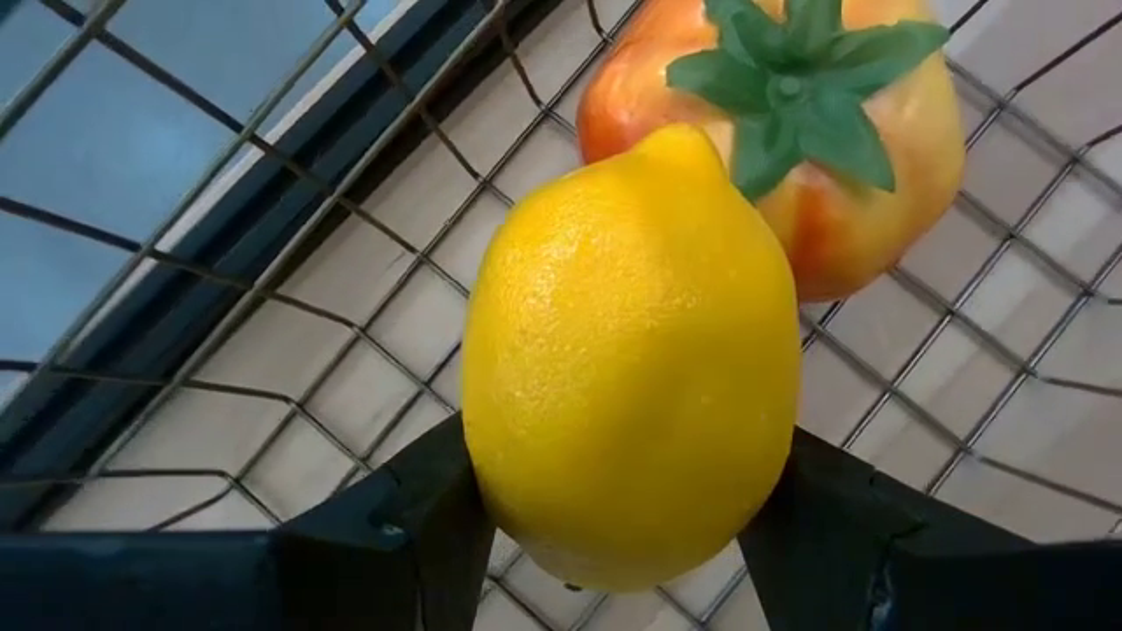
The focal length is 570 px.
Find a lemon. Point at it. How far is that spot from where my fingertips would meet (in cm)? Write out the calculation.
Where the fingertips would meet: pixel (618, 420), depth ≈ 11.0 cm
Lemon: pixel (633, 332), depth ≈ 6.6 cm
Forward = object depth − fingertip depth = 6.6 − 11.0 = -4.4 cm
Right of the fingertips ≈ -0.2 cm
Down from the fingertips ≈ -1.8 cm
Total distance = √(forward² + right² + down²) = √((-4.4)² + (-0.2)² + (-1.8)²) = 4.8 cm
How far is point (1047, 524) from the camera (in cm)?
15.7
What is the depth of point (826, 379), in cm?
16.5
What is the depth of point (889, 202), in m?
0.105
